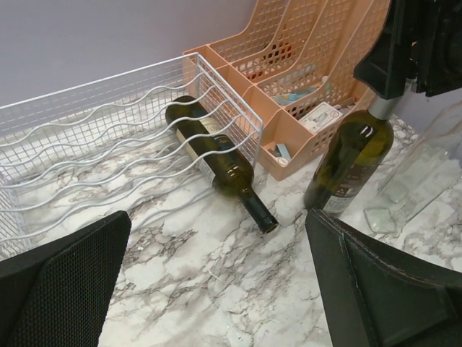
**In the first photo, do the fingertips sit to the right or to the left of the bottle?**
left

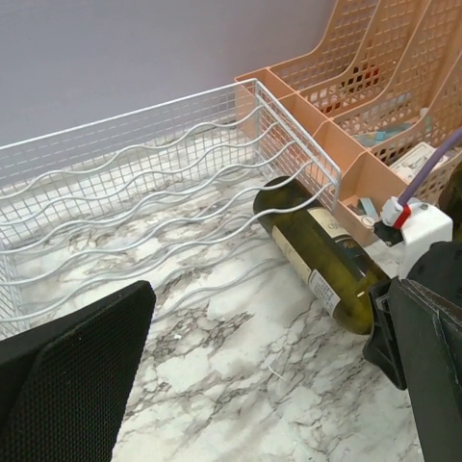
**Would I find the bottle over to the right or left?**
right

